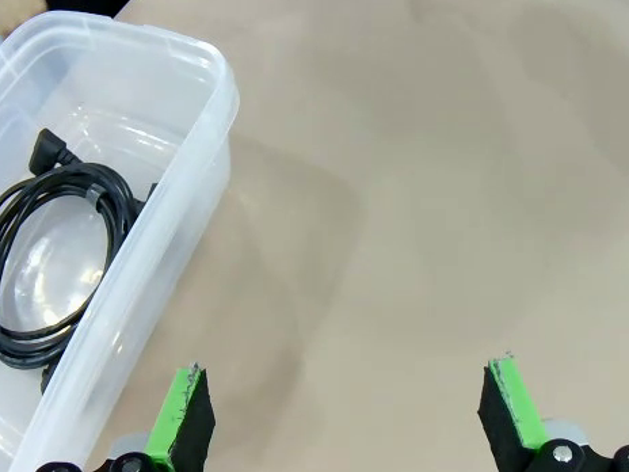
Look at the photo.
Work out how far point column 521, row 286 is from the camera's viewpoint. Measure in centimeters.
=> 34.4
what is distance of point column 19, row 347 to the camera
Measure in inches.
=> 11.1
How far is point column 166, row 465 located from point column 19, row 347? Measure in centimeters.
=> 25.0
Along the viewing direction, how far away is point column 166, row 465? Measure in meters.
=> 0.097
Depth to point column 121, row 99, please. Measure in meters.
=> 0.377
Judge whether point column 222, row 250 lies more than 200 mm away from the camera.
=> yes
